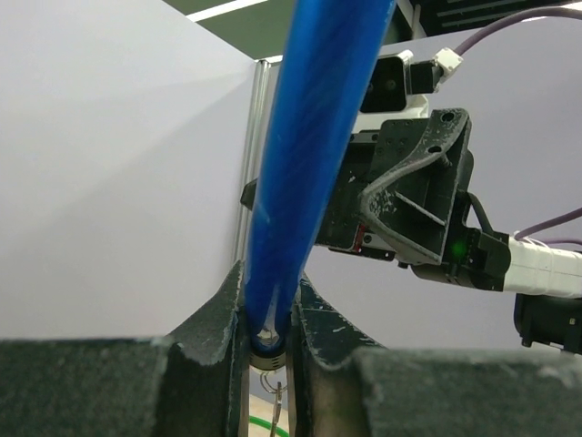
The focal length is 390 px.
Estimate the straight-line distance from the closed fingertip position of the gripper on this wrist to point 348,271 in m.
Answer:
0.867

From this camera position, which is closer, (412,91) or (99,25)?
(412,91)

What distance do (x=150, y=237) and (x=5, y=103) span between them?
1.324 feet

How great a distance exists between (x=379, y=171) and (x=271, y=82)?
3.322 feet

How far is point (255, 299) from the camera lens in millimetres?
94

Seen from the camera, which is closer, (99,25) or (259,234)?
(259,234)

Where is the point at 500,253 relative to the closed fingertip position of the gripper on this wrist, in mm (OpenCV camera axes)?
(200, 13, 220)

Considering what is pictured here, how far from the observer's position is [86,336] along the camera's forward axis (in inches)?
31.83

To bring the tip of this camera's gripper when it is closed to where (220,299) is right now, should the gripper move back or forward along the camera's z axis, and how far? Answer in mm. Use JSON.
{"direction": "back", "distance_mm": 46}

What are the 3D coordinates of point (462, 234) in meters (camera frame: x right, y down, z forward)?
(0.148, 0.014, 0.349)

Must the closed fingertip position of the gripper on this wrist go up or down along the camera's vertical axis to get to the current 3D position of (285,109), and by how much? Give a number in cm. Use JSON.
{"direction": "up", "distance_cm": 3.7}

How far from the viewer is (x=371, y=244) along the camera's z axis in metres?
0.270

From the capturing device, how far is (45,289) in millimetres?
728

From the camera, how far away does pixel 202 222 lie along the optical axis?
1.065 m

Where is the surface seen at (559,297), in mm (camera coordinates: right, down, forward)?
(325, 95, 490)

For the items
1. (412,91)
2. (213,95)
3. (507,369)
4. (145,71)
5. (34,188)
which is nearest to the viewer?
(507,369)

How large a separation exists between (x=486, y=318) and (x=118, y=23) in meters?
0.983

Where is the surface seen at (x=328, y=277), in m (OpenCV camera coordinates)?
(0.095, 0.151, 1.023)

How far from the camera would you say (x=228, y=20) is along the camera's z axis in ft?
7.315

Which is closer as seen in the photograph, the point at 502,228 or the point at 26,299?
the point at 26,299

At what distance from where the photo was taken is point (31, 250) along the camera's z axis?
0.702 meters

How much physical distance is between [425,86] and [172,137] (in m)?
0.772

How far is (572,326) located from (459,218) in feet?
0.861

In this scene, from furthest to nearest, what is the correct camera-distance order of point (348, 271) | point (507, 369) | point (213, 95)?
point (213, 95), point (348, 271), point (507, 369)

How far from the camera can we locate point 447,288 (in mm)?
867

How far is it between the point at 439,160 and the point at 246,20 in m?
2.371

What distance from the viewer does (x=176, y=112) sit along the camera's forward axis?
961mm
